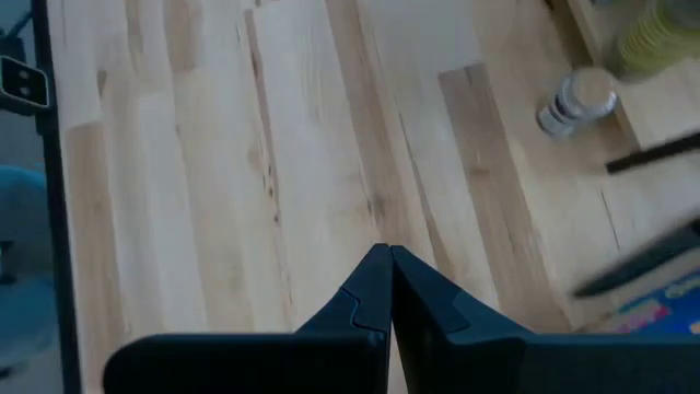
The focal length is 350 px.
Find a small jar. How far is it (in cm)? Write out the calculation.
Position in the image: (584, 102)
Endpoints: (564, 79), (588, 123)
Size in pixels = √((588 − 564)² + (123 − 79)²) = 50 px
Real size ≈ 3.8 cm
Distance from the camera = focal length × real size / size in pixels = 350 × 3.8 / 50 = 26.6 cm
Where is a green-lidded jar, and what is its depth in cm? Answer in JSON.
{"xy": [657, 42], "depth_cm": 21.7}
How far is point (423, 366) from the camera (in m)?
0.069
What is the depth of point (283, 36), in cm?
35.9
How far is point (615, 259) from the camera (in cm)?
28.9
